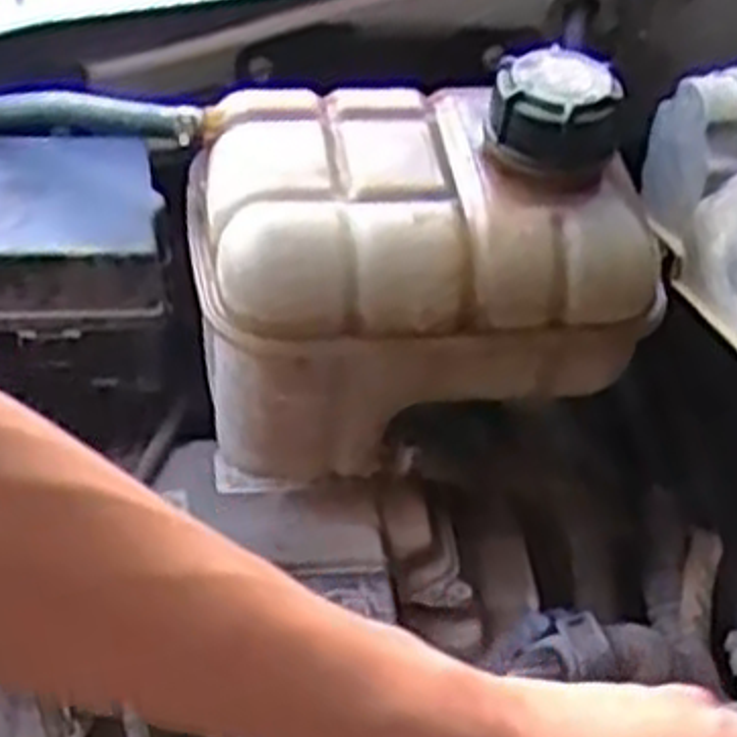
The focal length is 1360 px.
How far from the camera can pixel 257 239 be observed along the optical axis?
56.6cm

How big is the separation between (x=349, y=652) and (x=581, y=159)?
0.310m

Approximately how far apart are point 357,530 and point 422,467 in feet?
0.150

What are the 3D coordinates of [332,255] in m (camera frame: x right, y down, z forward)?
(-0.015, -0.046, 0.566)

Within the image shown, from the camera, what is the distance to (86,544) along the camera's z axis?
30.3 cm

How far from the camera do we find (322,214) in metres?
0.571

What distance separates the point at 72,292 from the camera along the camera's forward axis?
0.610 m

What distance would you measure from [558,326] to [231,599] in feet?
0.985

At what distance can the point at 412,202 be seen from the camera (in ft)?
1.888

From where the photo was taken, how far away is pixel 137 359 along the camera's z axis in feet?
2.139

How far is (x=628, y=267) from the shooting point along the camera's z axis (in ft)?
1.933

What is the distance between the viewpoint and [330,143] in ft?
1.960

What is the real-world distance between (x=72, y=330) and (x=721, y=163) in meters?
0.300

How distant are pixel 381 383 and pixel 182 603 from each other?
0.285 metres

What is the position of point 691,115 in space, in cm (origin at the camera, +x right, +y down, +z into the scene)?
(14.4, -11.2, 63.9)

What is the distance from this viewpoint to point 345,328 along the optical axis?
0.568 metres

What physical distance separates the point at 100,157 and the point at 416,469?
21.4 centimetres

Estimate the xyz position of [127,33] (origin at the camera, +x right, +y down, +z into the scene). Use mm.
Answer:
(-114, -157, 652)

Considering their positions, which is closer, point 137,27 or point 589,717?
point 589,717
